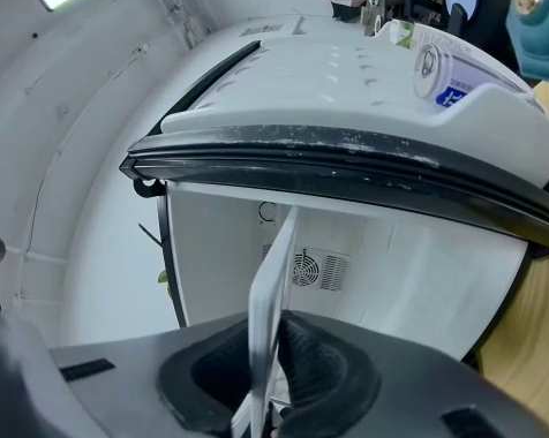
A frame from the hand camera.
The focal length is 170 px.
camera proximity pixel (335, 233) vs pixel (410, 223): pixel (410, 223)
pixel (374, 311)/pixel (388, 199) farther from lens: pixel (374, 311)
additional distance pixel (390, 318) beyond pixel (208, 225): 7.5 centimeters
